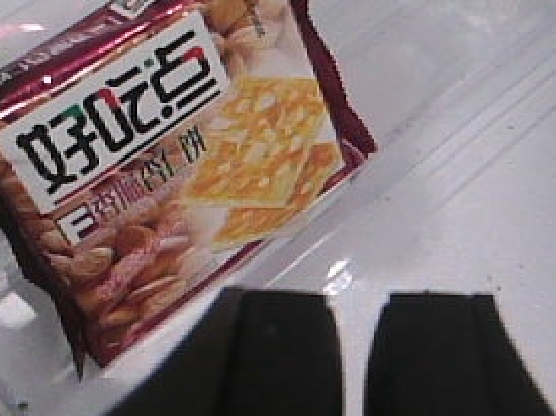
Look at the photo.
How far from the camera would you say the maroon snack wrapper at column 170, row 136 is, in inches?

~13.8 inches

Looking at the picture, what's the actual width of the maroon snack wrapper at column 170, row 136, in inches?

~5.4 inches

